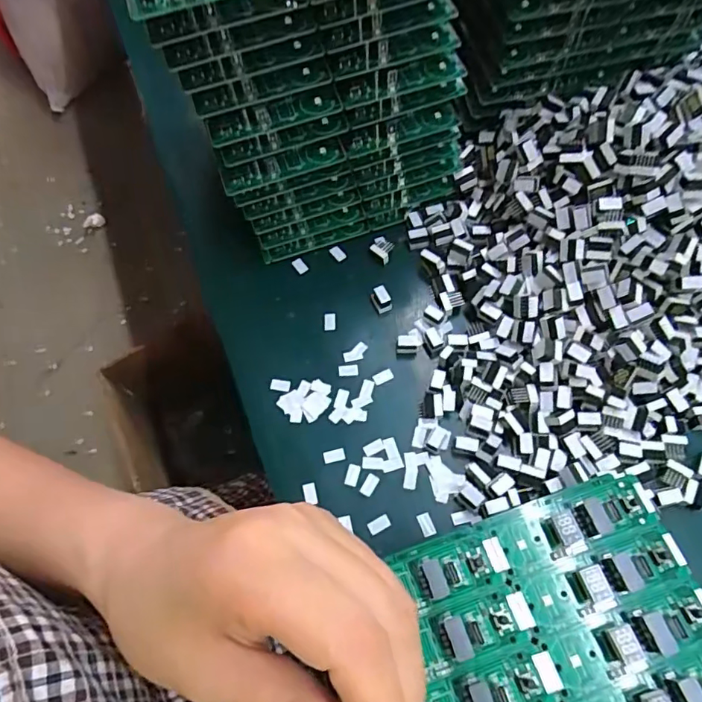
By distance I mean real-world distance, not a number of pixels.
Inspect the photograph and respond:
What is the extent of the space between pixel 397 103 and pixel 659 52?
0.18 meters

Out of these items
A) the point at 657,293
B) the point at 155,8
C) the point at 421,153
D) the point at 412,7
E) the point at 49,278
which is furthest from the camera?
the point at 49,278

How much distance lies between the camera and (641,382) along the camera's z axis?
0.27 m

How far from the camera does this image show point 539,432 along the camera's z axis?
0.28 metres

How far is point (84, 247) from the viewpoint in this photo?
122.0 cm

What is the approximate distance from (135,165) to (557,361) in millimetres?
1590

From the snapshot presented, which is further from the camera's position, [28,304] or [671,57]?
[28,304]

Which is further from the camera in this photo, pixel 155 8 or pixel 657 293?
pixel 657 293

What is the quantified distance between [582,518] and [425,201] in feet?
0.70

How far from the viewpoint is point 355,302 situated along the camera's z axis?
12.83 inches

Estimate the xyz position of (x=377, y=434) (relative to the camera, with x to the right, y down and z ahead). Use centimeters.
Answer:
(1.5, 4.7, 29.1)

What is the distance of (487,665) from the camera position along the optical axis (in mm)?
197

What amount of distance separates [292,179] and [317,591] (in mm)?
221

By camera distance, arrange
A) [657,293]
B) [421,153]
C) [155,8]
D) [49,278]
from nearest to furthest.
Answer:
[155,8], [657,293], [421,153], [49,278]

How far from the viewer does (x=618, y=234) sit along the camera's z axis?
11.05 inches

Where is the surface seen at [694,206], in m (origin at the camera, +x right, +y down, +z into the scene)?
(0.182, -0.076, 0.278)

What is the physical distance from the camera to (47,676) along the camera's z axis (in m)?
0.17

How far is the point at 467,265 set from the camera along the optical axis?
0.32 metres

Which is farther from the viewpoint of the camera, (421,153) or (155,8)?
(421,153)

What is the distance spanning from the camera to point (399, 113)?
28.7cm

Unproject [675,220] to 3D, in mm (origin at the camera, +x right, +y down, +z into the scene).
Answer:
(171, -69, 277)

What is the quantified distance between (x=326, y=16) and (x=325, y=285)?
0.482 ft

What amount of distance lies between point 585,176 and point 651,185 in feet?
0.11
